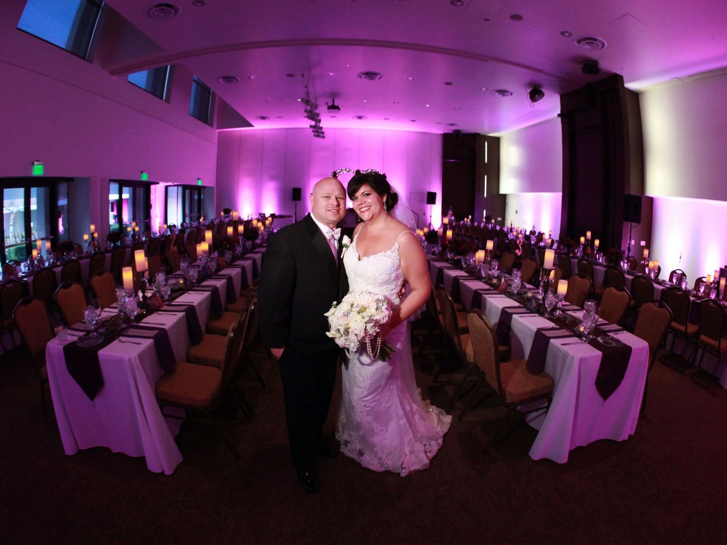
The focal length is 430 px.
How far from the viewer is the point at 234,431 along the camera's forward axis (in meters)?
3.40

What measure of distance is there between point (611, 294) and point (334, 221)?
3.41 m

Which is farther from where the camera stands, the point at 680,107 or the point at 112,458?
the point at 680,107

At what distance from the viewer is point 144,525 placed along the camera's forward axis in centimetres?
246

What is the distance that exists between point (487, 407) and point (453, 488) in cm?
117

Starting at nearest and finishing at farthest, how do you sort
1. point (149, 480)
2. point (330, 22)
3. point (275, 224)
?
point (149, 480)
point (330, 22)
point (275, 224)

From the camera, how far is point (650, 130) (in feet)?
29.1

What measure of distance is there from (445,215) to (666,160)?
383 inches

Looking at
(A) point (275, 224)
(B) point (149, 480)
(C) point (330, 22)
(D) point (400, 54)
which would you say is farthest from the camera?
(A) point (275, 224)

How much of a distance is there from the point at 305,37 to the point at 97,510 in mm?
7087

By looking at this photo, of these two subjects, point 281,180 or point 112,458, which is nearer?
point 112,458

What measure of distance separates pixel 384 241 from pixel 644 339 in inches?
106

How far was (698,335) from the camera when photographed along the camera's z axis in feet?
15.2

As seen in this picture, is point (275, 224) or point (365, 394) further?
point (275, 224)

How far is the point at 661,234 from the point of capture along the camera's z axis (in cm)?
919

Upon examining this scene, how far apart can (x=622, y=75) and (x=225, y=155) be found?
14382mm

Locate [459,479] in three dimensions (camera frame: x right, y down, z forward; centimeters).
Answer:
(65, 141, 290)

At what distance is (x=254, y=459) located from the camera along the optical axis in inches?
120

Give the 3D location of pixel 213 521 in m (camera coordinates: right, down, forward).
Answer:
(-0.88, 1.46, 2.50)

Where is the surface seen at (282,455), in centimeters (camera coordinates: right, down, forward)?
(-59, 134, 312)

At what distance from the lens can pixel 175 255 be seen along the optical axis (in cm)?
666

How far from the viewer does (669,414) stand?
3821 mm

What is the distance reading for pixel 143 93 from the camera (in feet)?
34.4
